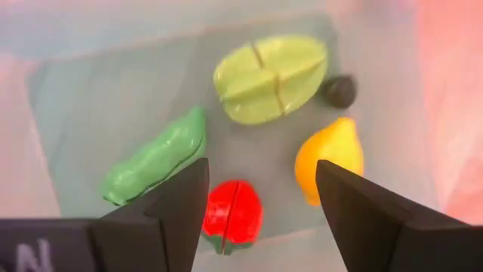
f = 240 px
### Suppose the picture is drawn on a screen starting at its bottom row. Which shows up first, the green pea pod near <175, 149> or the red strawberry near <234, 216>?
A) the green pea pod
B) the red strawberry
B

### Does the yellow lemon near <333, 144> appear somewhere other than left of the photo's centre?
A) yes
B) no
A

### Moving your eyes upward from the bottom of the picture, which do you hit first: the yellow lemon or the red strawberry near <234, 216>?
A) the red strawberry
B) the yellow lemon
A

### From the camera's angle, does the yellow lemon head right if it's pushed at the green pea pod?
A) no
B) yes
A

